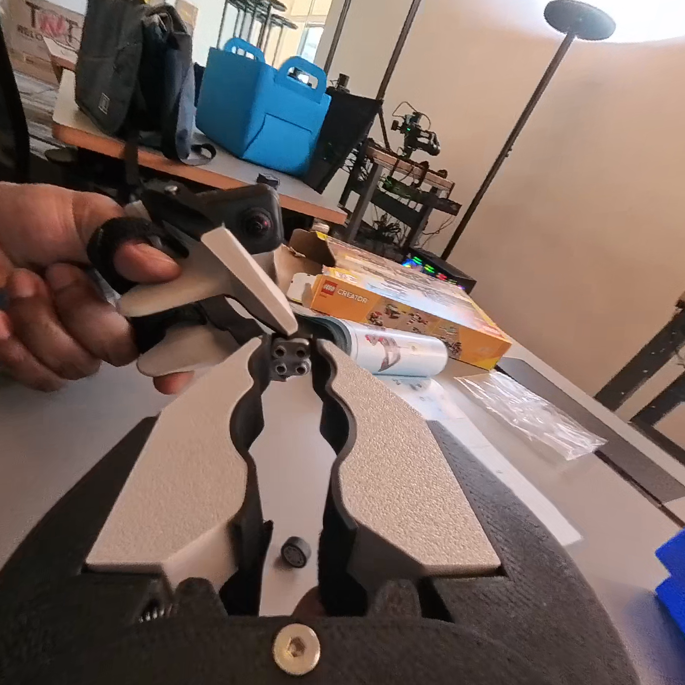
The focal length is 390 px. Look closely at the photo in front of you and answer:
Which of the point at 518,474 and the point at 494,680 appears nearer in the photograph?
the point at 494,680

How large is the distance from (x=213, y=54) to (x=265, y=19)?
5.005 meters

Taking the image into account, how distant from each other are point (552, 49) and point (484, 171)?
76.2 cm

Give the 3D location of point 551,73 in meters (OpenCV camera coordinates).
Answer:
(1.180, -1.541, 2.650)

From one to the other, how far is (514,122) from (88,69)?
9.776 feet

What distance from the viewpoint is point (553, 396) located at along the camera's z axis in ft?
1.866

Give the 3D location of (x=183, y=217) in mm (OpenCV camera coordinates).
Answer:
(-77, -57, 185)

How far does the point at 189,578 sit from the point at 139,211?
0.205 meters

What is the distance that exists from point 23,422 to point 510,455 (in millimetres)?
378

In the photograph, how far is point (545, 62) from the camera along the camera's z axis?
3.013 metres

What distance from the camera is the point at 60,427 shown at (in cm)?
19.3

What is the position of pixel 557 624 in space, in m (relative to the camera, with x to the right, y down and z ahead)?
(0.031, 0.042, 0.058)

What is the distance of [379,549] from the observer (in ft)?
0.216

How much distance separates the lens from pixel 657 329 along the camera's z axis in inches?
92.95

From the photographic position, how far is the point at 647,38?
2.570 metres

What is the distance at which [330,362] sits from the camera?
0.119 metres

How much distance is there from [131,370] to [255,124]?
49.03 inches

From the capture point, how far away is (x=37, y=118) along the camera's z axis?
3781mm

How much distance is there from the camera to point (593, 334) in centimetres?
259.7

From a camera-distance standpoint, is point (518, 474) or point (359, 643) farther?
point (518, 474)
